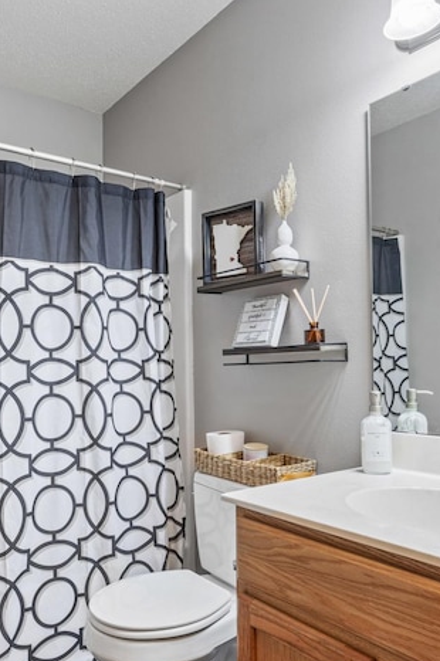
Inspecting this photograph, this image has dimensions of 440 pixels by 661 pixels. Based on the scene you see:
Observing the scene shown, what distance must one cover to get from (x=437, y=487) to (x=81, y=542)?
121 centimetres

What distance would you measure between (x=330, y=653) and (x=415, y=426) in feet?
2.16

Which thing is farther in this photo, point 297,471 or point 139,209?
point 139,209

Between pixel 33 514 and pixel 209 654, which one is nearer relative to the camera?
pixel 209 654

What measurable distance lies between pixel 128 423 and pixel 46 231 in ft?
2.47

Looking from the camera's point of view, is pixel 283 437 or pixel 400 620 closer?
pixel 400 620

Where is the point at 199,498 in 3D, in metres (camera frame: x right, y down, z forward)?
(-0.08, 0.60, 1.92)

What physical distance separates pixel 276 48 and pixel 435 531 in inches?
61.2

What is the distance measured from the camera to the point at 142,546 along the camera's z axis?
79.5 inches

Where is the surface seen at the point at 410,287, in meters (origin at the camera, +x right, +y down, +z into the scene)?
(0.49, -0.10, 1.50)

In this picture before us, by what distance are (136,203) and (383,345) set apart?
1.12 meters

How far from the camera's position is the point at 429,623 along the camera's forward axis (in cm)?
84

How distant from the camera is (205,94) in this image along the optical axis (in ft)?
7.19

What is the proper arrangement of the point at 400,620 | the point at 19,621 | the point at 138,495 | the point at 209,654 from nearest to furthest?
the point at 400,620
the point at 209,654
the point at 19,621
the point at 138,495

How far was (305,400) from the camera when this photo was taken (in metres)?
1.76

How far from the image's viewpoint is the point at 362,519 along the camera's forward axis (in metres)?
1.03

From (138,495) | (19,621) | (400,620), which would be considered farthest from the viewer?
(138,495)

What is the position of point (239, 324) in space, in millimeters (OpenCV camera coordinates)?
(59, -13, 1937)

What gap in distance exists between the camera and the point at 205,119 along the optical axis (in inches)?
86.1

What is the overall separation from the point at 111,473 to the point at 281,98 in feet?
4.65

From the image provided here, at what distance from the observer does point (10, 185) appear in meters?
1.82

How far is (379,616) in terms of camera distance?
0.91 metres

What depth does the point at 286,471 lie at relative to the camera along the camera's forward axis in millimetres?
1622
